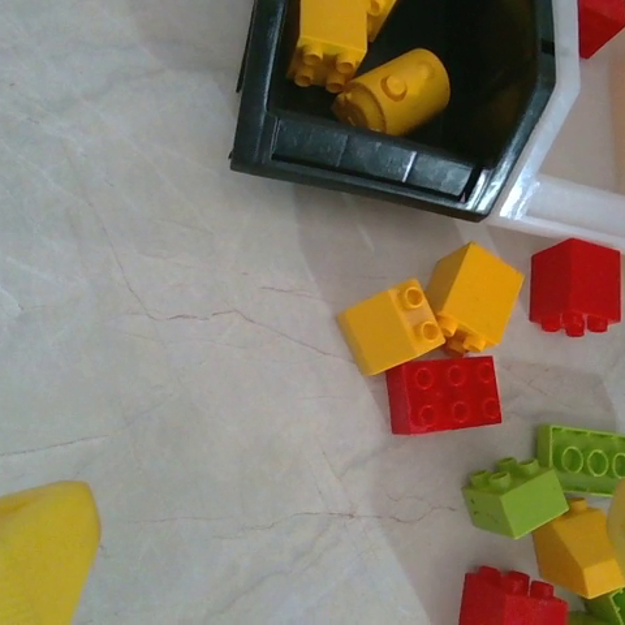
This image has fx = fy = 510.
Hey, is the hand aimed at the red lego located at (449, 393) to within about 1.5 inches? (yes/no)
Answer: No.
What planar nudge makes the fingers point straight at the black bin located at (449, 168)? Answer in a sentence.
Answer: Aiming the tool tip at the black bin located at (449, 168) without moving forward requires 1.8 inches right and 1.2 inches up.
Work out how far the gripper fingertips are from the lime green brick located at (516, 498). Answer in a sentence.
Answer: The Euclidean distance from the gripper fingertips to the lime green brick located at (516, 498) is 5.9 inches.
How much does the wrist need to advance for the fingertips to be even with the black bin located at (449, 168)? Answer in a sentence.
Answer: Moving straight along its axis, the tool tip reaches the level of the black bin located at (449, 168) after 6.4 inches.
I need the approach-axis distance from the fingertips to the red lego located at (449, 393). Answer in a sentence.
Answer: The axial distance from the jaws to the red lego located at (449, 393) is 4.8 inches.
